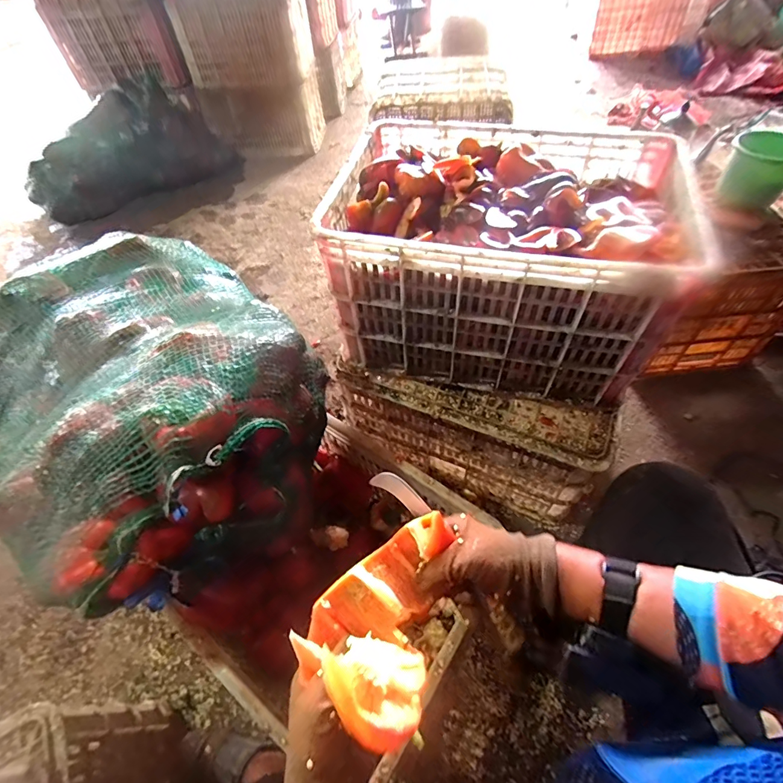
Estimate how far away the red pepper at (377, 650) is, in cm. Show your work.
Endpoints: (429, 511), (383, 753)
Physical size ≈ 20.1 cm
Size in the image = √((429 - 383)² + (753 - 511)²) = 246 px
Focal length ≈ 420 px
Depth = focal length × physical size / size in the image = 420 × 20.1 / 246 = 34.3 cm
